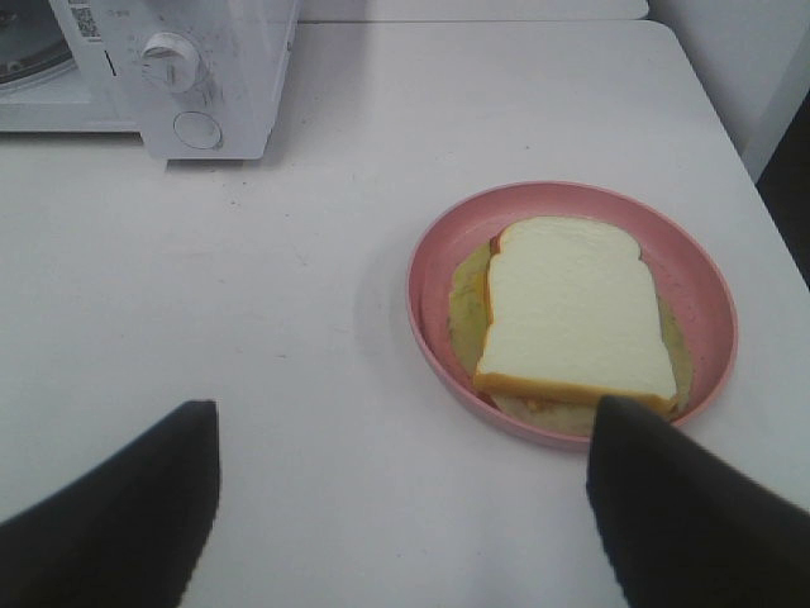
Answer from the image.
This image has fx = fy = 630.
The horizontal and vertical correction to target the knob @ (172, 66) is 15.0cm to the left and 5.3cm up.
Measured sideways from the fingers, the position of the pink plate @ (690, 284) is 20.1cm to the right.
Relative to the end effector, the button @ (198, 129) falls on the left.
